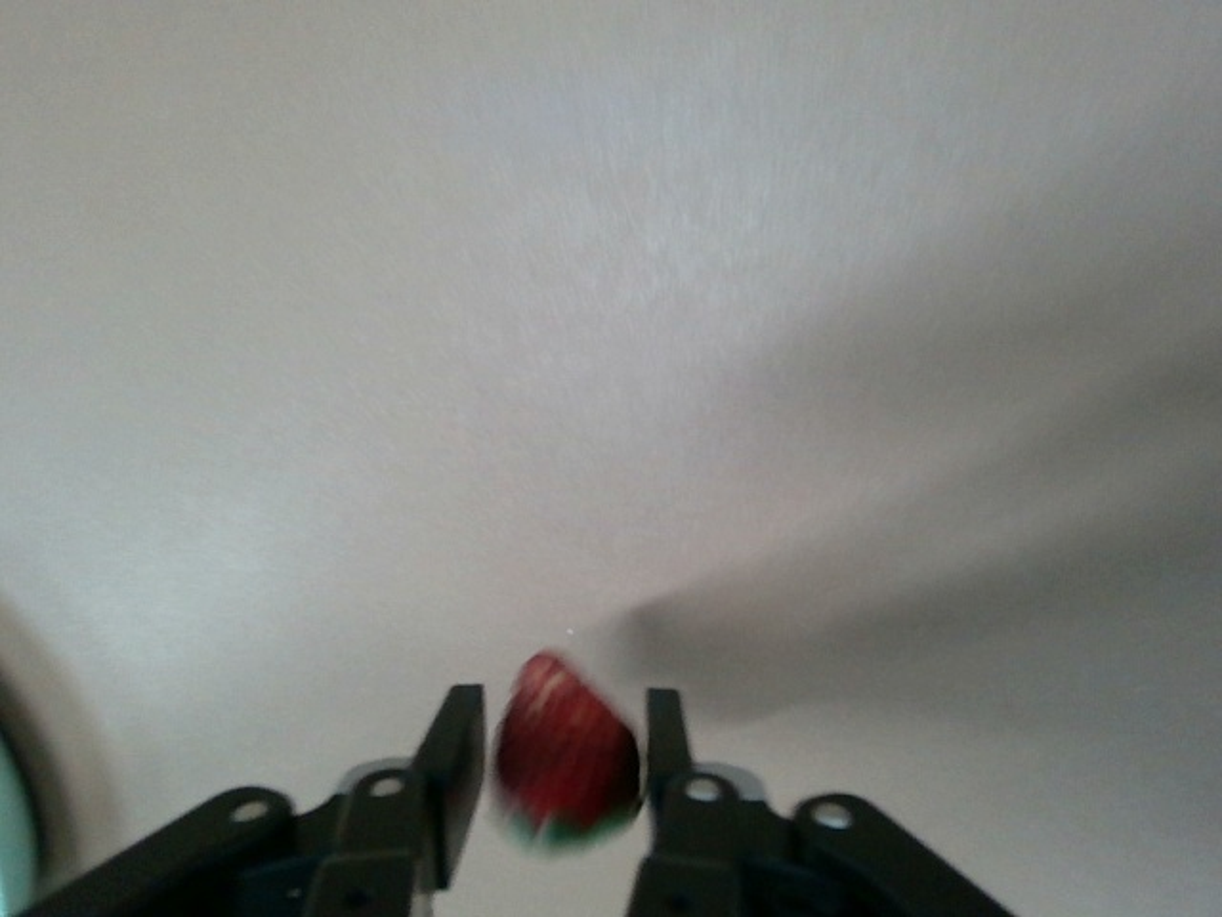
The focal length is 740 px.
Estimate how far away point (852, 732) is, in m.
0.176
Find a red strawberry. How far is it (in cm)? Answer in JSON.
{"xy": [564, 767], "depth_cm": 13.7}
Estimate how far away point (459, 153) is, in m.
0.177
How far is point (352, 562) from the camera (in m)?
0.217
